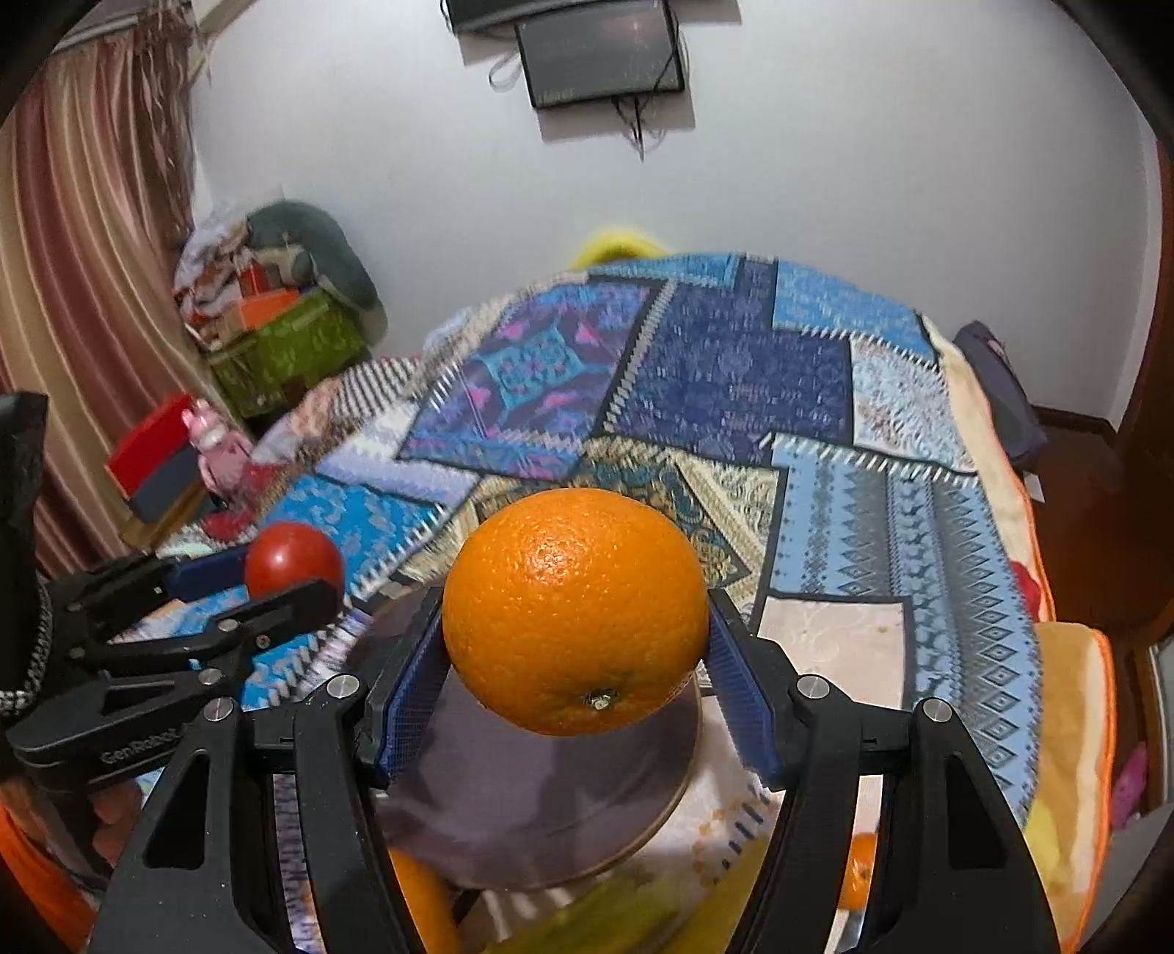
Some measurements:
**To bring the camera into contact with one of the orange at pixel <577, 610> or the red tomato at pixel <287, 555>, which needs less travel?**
the orange

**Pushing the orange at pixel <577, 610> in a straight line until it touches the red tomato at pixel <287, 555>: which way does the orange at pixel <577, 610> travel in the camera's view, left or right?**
left

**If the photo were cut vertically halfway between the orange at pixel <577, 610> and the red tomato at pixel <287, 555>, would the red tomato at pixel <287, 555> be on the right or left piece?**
left

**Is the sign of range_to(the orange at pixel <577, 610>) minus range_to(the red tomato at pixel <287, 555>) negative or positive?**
negative

